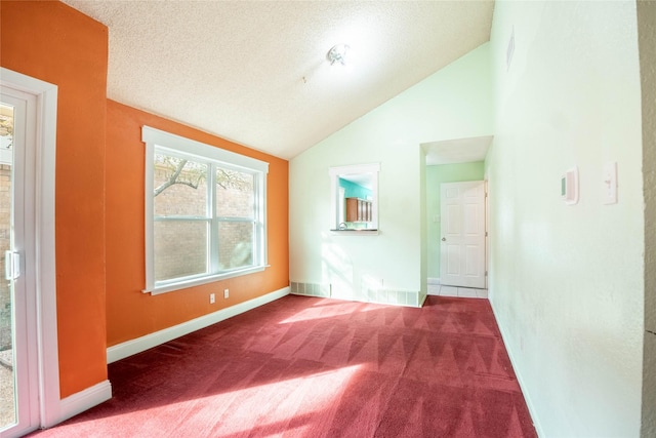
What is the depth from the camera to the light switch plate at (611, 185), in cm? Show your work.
Opposite edges: (609, 162), (610, 204)
Physical size parallel to the image plane ≈ 12.1 cm
Size in the image = √((610 − 609)² + (204 − 162)²) = 42 px
Focal length ≈ 280 px
Depth = focal length × physical size / size in the image = 280 × 12.1 / 42 = 80.7 cm
